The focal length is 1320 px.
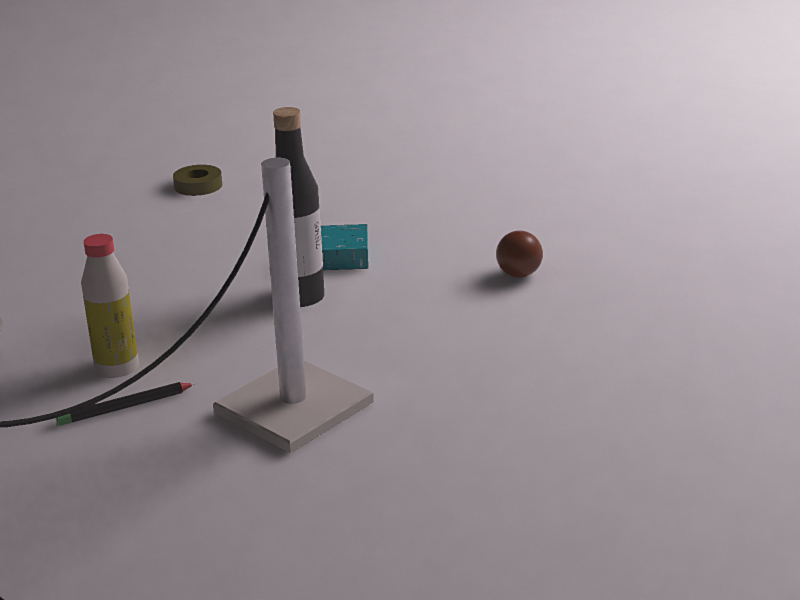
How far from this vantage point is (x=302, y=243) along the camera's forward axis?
4.937ft

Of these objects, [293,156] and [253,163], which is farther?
[253,163]

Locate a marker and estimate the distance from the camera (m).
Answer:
(124, 402), 1.352 m

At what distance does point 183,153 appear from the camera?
1.98 m

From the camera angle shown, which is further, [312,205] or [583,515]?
[312,205]

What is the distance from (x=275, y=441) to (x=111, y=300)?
0.24 m

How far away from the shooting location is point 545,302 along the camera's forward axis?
1537 millimetres

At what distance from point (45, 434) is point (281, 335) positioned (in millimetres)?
260

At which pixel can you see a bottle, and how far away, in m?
(108, 309), 1.374 m

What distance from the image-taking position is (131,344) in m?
1.41

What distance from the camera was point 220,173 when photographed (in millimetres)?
1858

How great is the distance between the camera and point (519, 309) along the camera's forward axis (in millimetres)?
1524

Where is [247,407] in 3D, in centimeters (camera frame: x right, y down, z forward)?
(-15.4, 10.8, 132.7)

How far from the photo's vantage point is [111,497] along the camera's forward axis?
122.5cm

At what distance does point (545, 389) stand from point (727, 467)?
0.21 m

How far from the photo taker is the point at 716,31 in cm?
245.0

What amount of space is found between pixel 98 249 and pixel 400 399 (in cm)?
34.7

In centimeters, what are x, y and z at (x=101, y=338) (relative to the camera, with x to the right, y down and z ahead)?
(-31.5, 4.1, 139.1)
